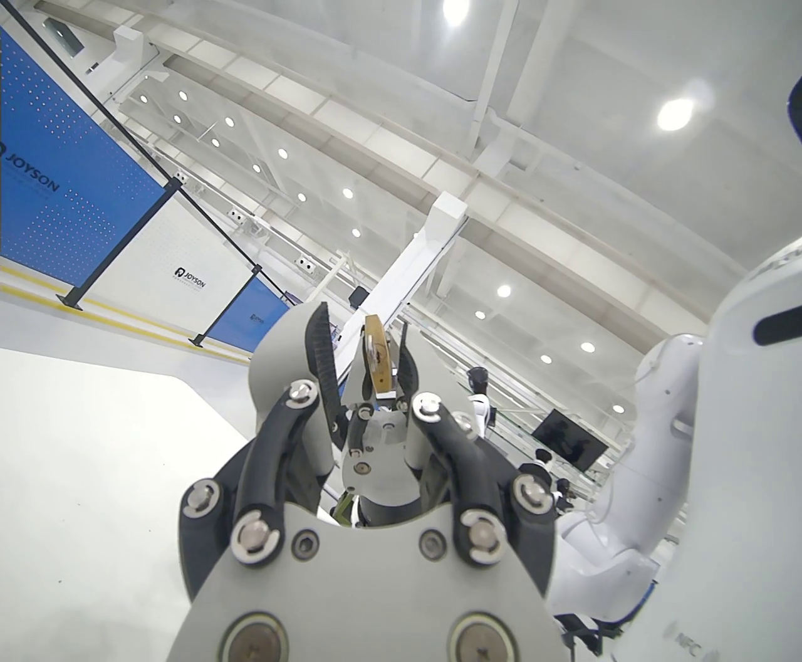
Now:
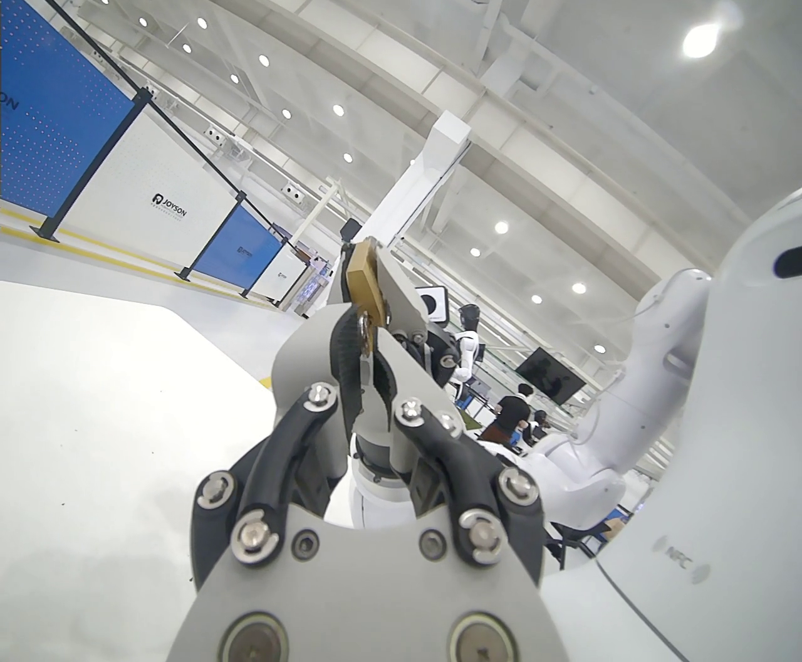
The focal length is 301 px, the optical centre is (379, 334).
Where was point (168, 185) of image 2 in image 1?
[191, 260]
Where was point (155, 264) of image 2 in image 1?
[171, 331]
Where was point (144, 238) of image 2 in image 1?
[163, 307]
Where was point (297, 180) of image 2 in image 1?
[310, 253]
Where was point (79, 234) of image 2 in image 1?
[102, 303]
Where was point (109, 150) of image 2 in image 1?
[139, 229]
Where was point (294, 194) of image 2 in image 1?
[307, 265]
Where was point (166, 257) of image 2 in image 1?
[182, 325]
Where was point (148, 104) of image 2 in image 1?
[177, 191]
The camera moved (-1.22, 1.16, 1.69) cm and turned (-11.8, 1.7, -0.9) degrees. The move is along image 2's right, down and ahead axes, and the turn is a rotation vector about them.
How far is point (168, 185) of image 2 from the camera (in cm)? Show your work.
Same point in image 1: (191, 260)
Lens distortion: too large to triangulate
Estimated depth ≈ 237.8 cm
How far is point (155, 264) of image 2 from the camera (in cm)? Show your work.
Same point in image 1: (171, 331)
Lens distortion: small
Without the rotation = (171, 331) rotated by (11.8, -1.7, 0.9) degrees = (153, 264)
Shift in x = 153 − 155 = -2 px, too small to triangulate
Estimated depth ≈ 283.6 cm
